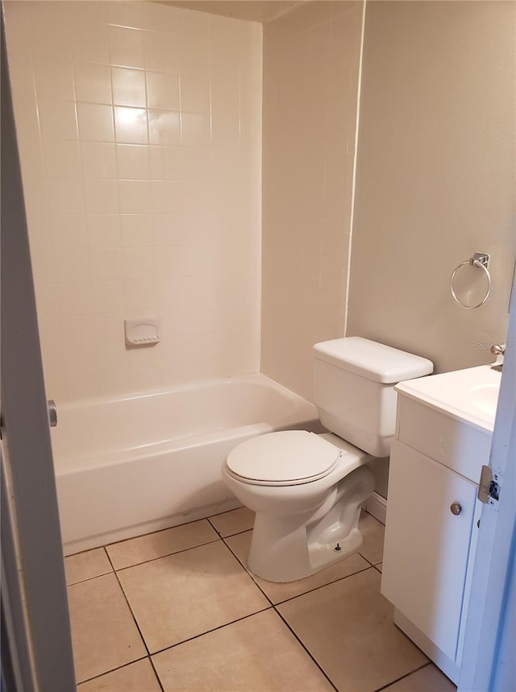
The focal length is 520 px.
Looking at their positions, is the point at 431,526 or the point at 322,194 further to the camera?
the point at 322,194

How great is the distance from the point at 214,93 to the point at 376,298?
4.17 feet

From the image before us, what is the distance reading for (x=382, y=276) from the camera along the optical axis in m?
2.00

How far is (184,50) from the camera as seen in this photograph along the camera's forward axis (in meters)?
2.34

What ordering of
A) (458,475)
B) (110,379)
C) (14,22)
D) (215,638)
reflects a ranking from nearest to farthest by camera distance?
(458,475) → (215,638) → (14,22) → (110,379)

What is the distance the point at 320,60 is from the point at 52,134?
1.15 meters

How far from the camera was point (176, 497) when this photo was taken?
2.12m

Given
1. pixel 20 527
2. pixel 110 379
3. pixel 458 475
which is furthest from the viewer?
pixel 110 379

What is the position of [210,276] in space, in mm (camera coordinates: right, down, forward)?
(-245, -354, 2662)

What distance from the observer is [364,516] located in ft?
7.32

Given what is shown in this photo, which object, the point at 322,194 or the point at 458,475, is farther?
the point at 322,194

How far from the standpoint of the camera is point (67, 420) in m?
2.41

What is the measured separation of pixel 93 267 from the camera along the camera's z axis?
238 cm

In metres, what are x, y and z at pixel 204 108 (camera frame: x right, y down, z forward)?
(-0.25, -1.12, 2.45)

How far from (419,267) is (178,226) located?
1.22 metres

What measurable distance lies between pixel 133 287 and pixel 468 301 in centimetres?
152

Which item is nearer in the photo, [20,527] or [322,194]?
[20,527]

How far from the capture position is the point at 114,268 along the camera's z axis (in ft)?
7.97

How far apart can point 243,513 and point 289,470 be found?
0.63 m

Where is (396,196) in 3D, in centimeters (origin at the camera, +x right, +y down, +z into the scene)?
(50, -54, 189)

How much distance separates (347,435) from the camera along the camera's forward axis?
1.95m

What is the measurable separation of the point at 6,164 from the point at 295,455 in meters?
1.41

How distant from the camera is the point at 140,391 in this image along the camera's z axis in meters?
2.63
